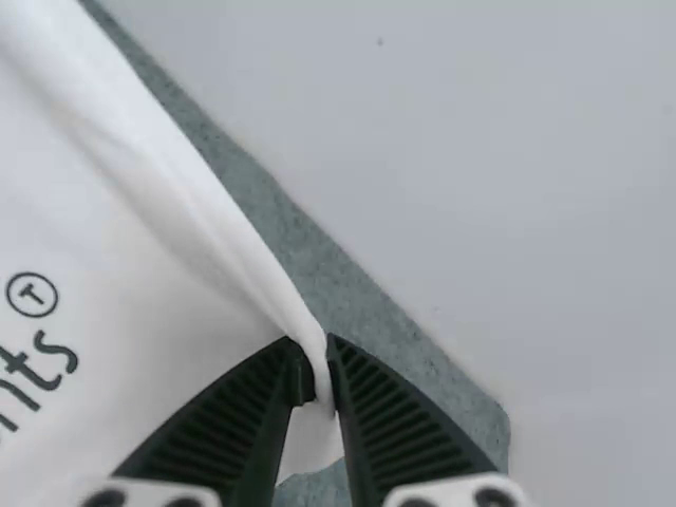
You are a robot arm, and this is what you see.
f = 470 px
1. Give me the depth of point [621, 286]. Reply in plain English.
Point [621, 286] is at a depth of 37.6 centimeters.
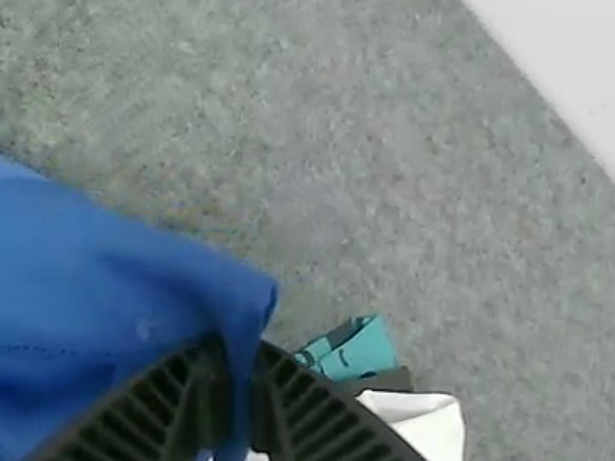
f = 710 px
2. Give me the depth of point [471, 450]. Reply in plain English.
Point [471, 450] is at a depth of 44.1 centimeters.
